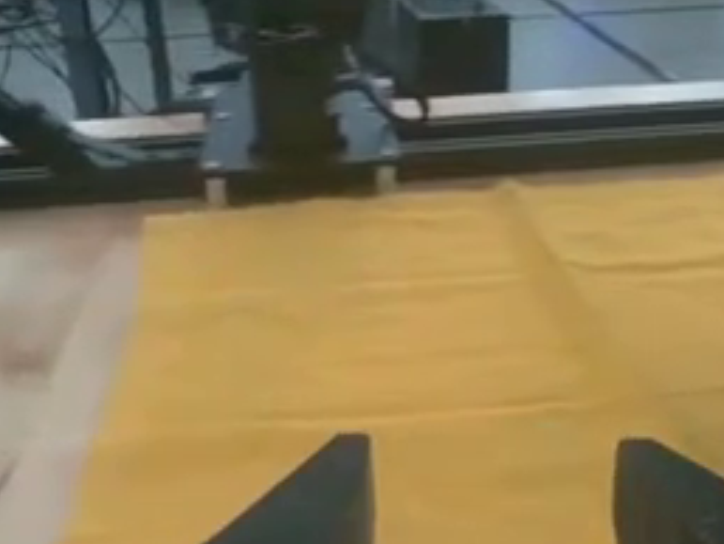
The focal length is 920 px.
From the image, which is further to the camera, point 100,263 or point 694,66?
point 694,66

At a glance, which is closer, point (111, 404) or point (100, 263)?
point (111, 404)

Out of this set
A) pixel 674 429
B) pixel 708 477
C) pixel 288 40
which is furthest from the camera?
pixel 288 40

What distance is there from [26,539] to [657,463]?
0.269 m

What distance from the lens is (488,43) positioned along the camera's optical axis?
2.352 meters

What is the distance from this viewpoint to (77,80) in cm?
184.3

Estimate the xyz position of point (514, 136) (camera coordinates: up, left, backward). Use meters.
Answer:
(0.090, -0.103, -0.617)

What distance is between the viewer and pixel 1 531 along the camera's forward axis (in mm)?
315

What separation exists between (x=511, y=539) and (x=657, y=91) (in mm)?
512

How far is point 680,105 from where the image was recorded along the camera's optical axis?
25.53 inches

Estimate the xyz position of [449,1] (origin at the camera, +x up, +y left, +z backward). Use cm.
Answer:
(69.5, -23.1, -242.1)

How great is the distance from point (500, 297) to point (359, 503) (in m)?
0.363

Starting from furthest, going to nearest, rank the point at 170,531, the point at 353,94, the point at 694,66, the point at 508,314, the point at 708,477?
the point at 694,66 → the point at 353,94 → the point at 508,314 → the point at 170,531 → the point at 708,477

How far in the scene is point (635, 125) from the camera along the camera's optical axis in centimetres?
62.4

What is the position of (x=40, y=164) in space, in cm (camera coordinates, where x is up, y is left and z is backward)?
(6.6, 20.1, -59.3)

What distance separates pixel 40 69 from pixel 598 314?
170.3 centimetres

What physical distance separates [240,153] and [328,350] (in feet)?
0.724

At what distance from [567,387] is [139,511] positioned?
0.572 feet

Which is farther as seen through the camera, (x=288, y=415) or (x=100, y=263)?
(x=100, y=263)

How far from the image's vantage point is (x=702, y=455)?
32.5cm

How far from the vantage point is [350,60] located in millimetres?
581

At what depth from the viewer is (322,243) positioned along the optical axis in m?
0.513

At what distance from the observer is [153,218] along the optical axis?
0.559m
